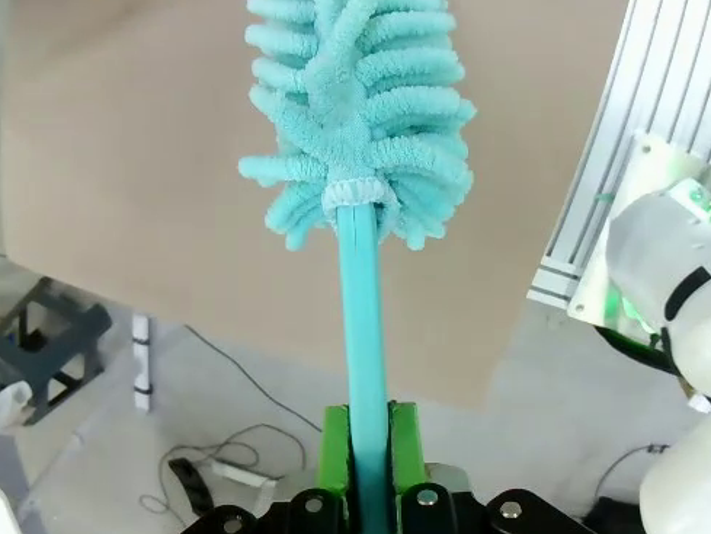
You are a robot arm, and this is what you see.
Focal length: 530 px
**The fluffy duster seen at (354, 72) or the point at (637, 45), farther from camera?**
the point at (637, 45)

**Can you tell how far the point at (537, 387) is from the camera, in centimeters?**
roughly 153.7 centimeters

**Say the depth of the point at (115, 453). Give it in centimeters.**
roughly 201.7 centimeters

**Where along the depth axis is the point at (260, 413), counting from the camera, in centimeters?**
roughly 174.8 centimeters

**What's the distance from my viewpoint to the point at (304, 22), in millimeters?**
roughly 131 millimeters

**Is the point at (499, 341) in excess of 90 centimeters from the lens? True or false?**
false

